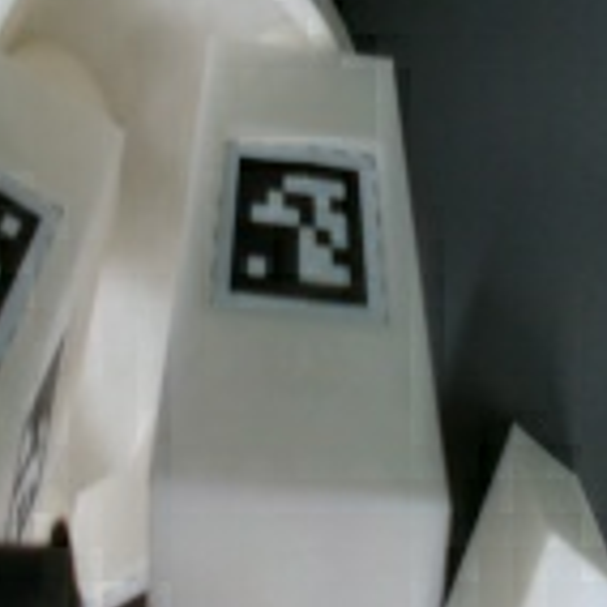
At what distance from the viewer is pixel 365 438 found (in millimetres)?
85

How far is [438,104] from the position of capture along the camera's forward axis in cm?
16.6

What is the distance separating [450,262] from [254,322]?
0.094 meters

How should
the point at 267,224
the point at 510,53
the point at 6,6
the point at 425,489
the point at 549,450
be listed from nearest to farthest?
the point at 425,489, the point at 267,224, the point at 6,6, the point at 510,53, the point at 549,450

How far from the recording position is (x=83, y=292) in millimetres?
125

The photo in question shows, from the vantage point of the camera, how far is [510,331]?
0.585ft

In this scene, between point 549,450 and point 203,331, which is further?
point 549,450

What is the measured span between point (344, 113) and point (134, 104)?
6.1 cm

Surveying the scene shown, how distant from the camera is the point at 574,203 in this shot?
6.73 inches

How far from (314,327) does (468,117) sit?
0.088 meters

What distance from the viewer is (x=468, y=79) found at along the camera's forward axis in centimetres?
16.4

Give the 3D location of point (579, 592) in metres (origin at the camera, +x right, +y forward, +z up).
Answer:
(0.064, 0.159, -0.038)

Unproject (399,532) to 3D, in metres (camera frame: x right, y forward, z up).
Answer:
(0.011, 0.082, -0.015)

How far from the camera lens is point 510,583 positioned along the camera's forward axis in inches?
6.54

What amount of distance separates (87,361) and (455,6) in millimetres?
103

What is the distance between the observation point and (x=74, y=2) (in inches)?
5.59

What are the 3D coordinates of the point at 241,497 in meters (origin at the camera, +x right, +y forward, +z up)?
(-0.007, 0.080, -0.013)

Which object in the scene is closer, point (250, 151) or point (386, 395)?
point (386, 395)

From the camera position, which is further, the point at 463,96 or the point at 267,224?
the point at 463,96

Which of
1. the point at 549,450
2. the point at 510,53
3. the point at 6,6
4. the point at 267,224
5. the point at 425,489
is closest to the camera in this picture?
the point at 425,489

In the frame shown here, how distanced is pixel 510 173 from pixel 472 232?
13 mm

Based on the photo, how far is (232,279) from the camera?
9.6 centimetres

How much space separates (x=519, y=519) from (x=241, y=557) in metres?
0.107
